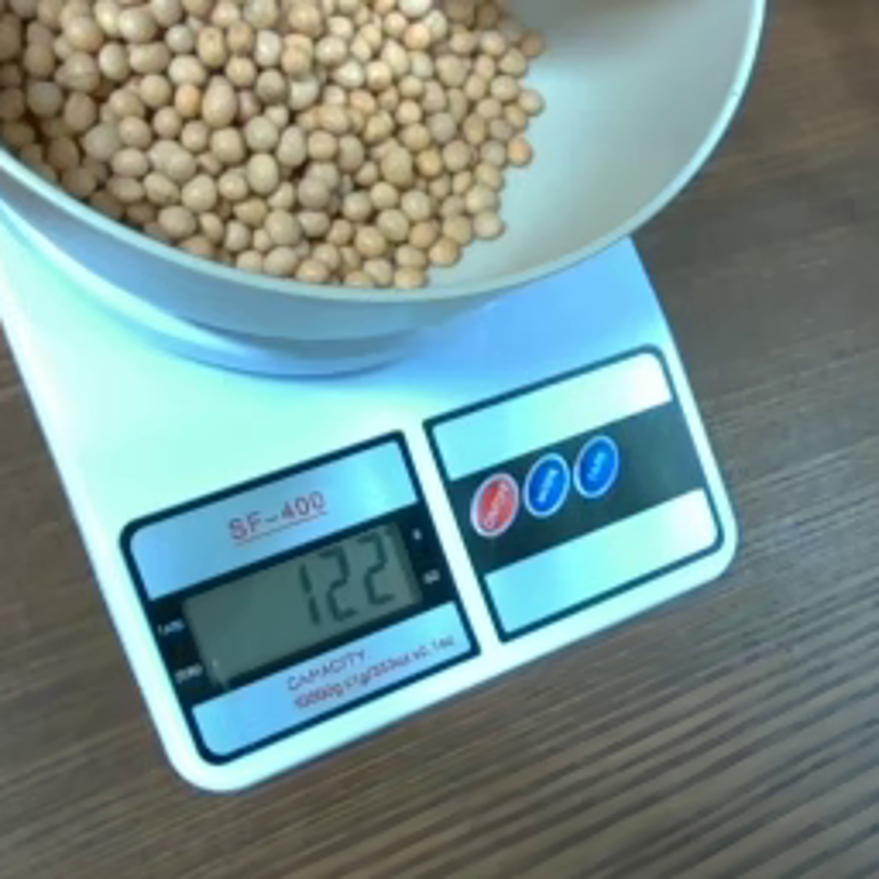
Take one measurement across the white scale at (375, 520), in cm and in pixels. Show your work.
Real size ≈ 15.0 cm
Opposite edges: (62, 475), (636, 256)
Size in the image = √((636 − 62)² + (475 − 256)²) = 614 px
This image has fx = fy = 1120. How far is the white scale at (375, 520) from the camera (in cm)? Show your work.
Depth = focal length × real size / size in the image = 1120 × 15.0 / 614 = 27.4 cm
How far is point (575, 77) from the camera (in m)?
0.25
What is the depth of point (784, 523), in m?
0.31
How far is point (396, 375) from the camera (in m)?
0.26
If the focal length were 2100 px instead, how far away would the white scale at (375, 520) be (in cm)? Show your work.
Depth = focal length × real size / size in the image = 2100 × 15.0 / 614 = 51.3 cm
